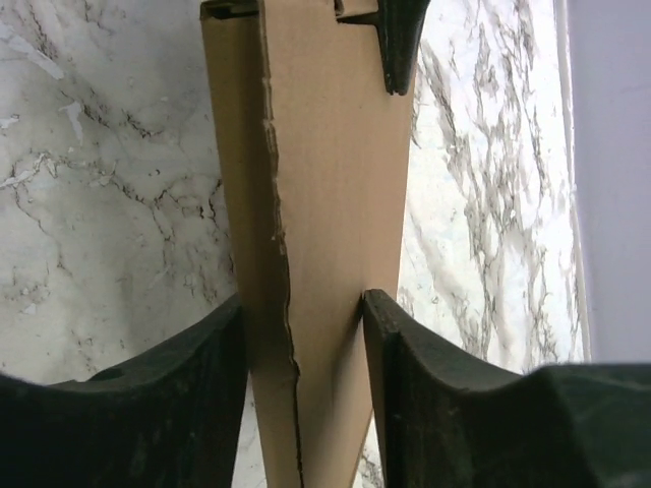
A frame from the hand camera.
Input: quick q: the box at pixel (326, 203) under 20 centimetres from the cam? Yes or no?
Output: yes
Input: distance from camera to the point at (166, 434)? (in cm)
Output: 6.5 centimetres
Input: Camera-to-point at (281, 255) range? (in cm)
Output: 9.6 centimetres
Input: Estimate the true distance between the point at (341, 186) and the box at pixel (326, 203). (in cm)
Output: 1.1 centimetres
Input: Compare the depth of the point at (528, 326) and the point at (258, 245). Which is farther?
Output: the point at (528, 326)
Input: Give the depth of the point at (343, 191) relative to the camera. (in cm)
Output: 12.0 centimetres
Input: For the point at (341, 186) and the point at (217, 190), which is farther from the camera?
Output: the point at (217, 190)
